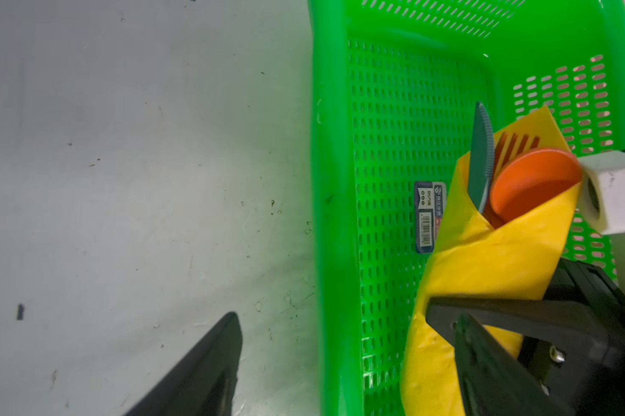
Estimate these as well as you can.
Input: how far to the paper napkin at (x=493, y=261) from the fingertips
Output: 9.7 cm.
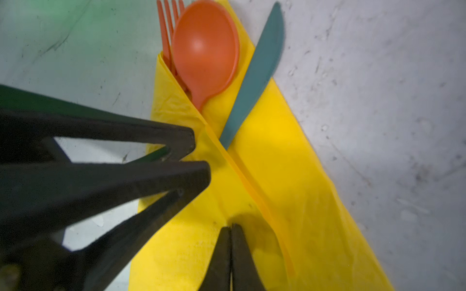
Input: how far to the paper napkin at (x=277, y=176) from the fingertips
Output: 4.3 cm.
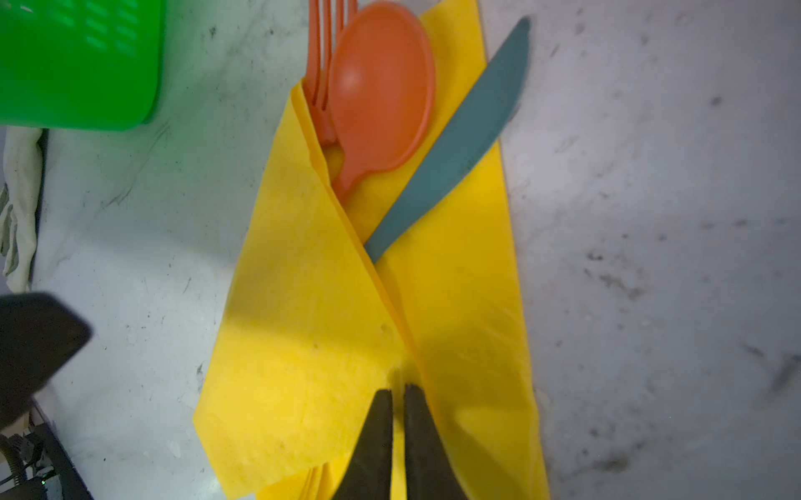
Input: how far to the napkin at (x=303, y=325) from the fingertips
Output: 4.3 cm.
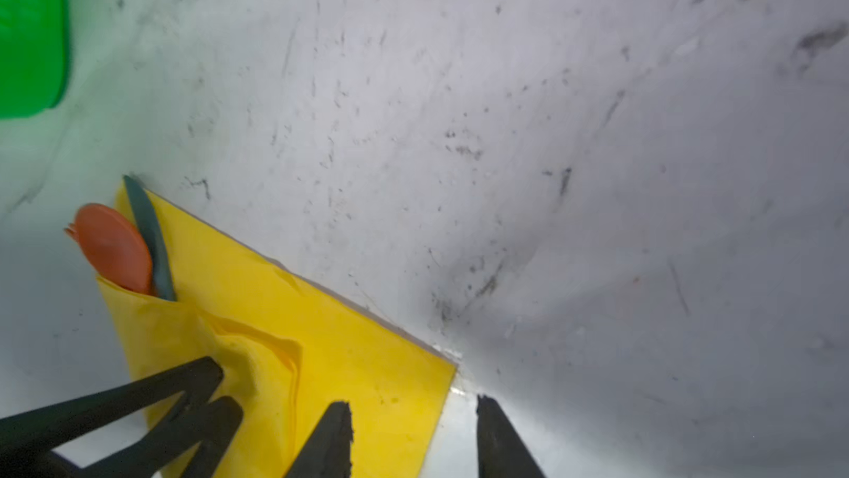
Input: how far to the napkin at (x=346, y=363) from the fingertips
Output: 5.3 cm.
